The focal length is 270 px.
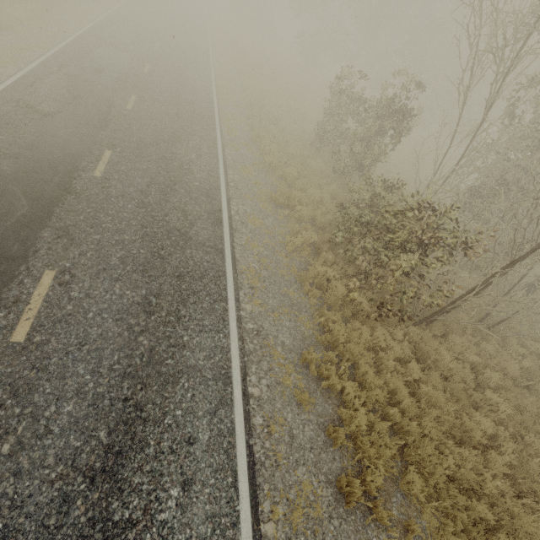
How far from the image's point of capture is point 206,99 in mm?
14562

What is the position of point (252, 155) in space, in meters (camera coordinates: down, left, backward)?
(-5.29, 0.80, -12.50)

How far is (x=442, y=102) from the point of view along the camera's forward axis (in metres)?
25.4

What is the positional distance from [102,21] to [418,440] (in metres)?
26.5

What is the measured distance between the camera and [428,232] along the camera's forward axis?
7895mm

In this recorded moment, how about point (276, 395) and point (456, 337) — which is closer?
point (276, 395)

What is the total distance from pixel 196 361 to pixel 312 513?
10.4ft

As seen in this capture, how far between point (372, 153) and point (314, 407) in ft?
34.3

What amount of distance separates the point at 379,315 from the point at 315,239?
3073 mm

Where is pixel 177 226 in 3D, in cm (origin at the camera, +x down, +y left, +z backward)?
(-119, 253, -740)

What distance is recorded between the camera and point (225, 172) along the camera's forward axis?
34.3ft

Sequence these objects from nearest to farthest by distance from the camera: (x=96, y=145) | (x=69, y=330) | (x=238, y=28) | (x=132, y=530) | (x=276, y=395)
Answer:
1. (x=132, y=530)
2. (x=69, y=330)
3. (x=276, y=395)
4. (x=96, y=145)
5. (x=238, y=28)

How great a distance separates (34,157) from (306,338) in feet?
28.2

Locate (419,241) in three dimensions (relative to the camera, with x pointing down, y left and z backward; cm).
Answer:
(-74, -390, -703)

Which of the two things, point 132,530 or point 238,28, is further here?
point 238,28

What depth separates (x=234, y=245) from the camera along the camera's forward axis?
7996mm

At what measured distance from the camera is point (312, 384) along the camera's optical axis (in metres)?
5.98

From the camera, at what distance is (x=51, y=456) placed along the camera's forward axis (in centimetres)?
363

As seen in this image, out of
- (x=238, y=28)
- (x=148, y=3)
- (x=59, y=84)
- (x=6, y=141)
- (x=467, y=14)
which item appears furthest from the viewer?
(x=238, y=28)

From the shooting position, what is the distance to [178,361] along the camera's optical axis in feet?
16.6

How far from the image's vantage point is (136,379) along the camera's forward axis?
4609 mm

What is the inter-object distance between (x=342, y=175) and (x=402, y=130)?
3067 millimetres

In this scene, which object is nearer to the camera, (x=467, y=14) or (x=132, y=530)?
(x=132, y=530)
